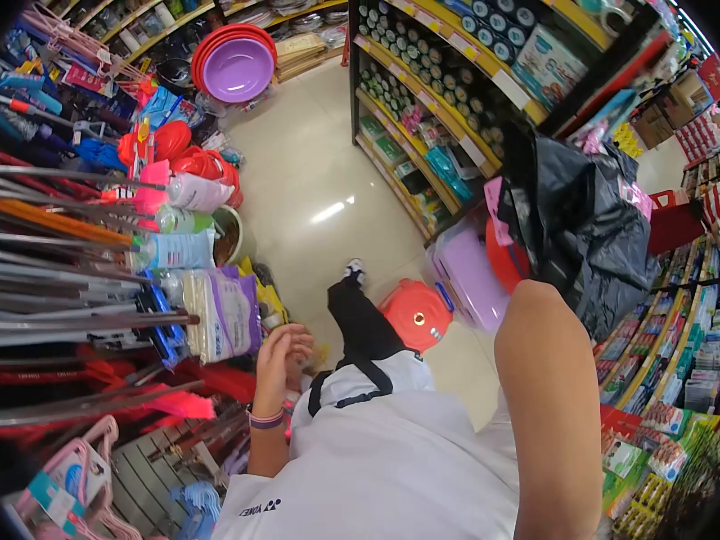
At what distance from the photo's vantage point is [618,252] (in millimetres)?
429

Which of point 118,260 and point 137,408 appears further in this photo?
point 118,260

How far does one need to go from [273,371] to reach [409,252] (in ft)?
4.42

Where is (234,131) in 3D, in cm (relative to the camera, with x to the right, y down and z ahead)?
(-95.8, -106.2, 176.8)

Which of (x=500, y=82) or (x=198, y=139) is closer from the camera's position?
(x=500, y=82)

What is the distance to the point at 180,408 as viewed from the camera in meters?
0.59

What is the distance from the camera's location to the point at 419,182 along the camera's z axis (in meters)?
1.33

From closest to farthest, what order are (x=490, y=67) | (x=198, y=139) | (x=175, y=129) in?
(x=490, y=67) < (x=175, y=129) < (x=198, y=139)

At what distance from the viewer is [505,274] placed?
2.448ft

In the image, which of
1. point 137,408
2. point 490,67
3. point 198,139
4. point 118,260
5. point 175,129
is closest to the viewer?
point 490,67

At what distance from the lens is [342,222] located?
1.64 metres

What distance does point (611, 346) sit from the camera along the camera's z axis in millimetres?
1304

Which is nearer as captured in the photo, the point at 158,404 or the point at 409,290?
the point at 158,404

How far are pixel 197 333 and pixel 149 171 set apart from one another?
699 millimetres

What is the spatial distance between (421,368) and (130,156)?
127.6 centimetres

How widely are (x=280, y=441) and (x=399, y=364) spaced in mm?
301

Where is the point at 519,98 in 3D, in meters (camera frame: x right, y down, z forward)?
(0.335, -0.360, 0.422)

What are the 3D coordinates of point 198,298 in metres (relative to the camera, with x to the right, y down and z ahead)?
(-0.541, 0.094, 0.809)

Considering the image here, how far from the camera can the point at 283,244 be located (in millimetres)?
1556

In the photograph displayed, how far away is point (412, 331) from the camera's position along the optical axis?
1172 mm

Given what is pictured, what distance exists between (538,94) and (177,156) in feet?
4.80

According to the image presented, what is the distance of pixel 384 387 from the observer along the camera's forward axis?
1.619ft

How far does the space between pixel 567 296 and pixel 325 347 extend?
1.24m
